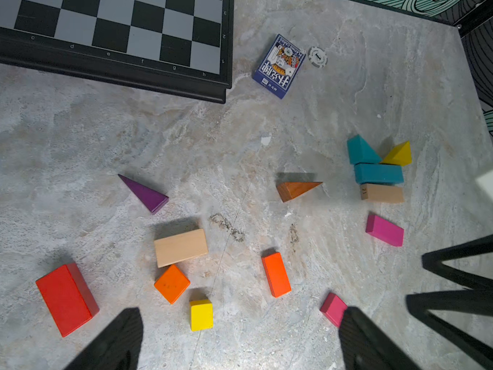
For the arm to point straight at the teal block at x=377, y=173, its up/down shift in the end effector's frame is 87 millimetres down.
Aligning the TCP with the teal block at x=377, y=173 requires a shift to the right.
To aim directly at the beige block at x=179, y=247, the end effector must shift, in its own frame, down.
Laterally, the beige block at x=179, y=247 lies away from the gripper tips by 68 millimetres to the left.
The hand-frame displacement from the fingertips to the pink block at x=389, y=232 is 243 millimetres to the right, 159 millimetres down and 251 millimetres forward.
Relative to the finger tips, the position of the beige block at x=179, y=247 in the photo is higher.
